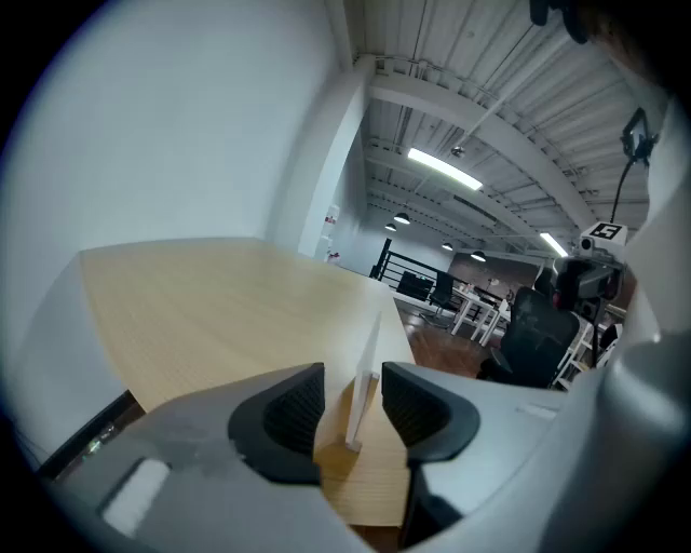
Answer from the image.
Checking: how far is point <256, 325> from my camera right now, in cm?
24.6 cm
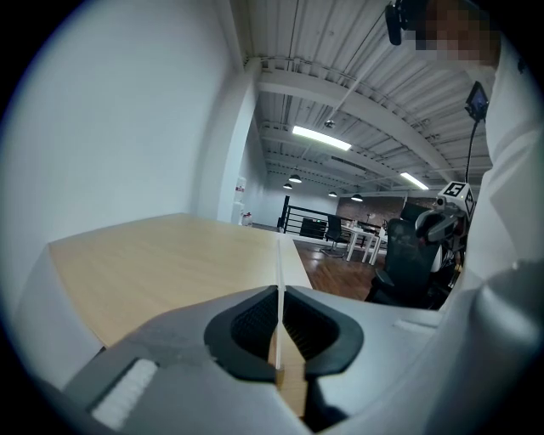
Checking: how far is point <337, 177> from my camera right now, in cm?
435.9 cm
